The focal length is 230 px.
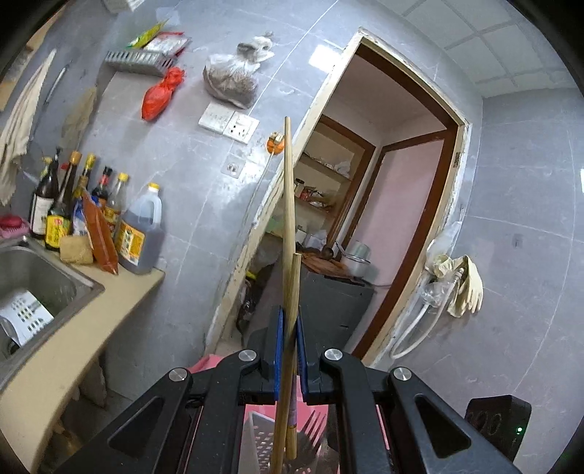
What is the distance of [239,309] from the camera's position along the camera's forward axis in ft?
5.424

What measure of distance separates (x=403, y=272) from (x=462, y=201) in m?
0.467

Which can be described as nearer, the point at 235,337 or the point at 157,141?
the point at 157,141

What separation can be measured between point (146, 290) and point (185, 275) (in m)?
0.169

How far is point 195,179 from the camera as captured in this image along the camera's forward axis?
0.595 meters

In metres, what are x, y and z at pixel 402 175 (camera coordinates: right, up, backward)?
(0.856, 0.594, -1.459)

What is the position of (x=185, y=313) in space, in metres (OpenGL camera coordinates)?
(-0.345, -0.198, -0.680)

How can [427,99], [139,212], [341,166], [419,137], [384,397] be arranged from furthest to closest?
1. [341,166]
2. [419,137]
3. [427,99]
4. [139,212]
5. [384,397]

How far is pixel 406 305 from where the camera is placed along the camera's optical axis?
869mm

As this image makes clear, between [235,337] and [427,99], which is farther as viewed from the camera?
[235,337]

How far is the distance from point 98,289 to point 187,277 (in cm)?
31.0

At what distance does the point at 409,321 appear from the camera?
863 millimetres

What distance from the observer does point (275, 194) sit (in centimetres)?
66.8

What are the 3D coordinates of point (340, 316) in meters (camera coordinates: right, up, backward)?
(0.304, -0.365, -1.256)

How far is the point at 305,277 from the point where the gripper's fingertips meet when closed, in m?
1.010

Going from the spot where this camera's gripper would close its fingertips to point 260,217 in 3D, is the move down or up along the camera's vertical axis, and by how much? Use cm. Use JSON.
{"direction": "up", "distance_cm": 14.7}

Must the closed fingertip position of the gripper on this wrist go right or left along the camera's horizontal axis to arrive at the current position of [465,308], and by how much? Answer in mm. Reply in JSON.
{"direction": "right", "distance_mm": 671}

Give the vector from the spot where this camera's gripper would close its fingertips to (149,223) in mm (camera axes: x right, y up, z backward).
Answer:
(-373, 118, -388)

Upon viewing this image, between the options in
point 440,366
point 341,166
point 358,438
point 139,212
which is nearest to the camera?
point 358,438

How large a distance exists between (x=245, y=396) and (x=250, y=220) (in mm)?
626

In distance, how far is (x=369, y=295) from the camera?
4.259 feet

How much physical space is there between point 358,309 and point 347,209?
1.029 meters

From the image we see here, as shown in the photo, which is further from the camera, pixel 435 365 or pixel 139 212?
pixel 435 365

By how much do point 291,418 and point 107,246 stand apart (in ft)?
1.864

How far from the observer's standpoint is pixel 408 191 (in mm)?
1342

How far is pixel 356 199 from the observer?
195.5cm

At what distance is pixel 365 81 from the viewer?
1333mm
